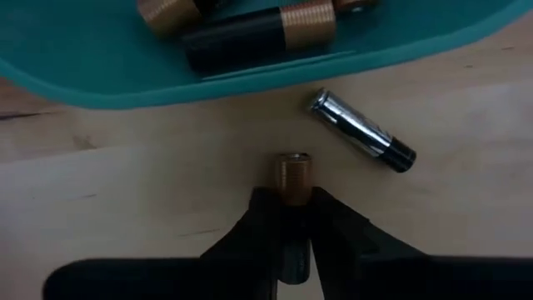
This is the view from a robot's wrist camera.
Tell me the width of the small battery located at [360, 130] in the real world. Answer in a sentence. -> Edge to edge, the small battery located at [360, 130] spans 0.010 m.
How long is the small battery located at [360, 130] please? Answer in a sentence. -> The physical length of the small battery located at [360, 130] comes to roughly 0.042 m.
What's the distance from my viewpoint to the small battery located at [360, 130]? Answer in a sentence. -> The small battery located at [360, 130] is at a depth of 0.095 m.
